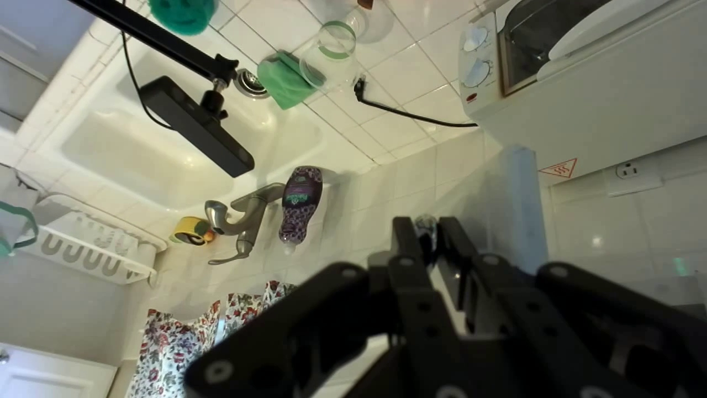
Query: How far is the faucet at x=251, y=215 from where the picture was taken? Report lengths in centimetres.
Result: 120.9
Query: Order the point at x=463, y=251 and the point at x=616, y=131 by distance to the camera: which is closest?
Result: point at x=463, y=251
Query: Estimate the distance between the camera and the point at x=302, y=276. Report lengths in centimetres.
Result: 103.7
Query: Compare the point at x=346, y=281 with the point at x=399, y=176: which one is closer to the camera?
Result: point at x=346, y=281
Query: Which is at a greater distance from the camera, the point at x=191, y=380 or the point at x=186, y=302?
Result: point at x=186, y=302
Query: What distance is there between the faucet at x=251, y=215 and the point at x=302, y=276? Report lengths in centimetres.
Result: 28.8
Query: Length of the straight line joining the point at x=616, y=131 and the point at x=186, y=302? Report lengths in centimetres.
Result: 133.3
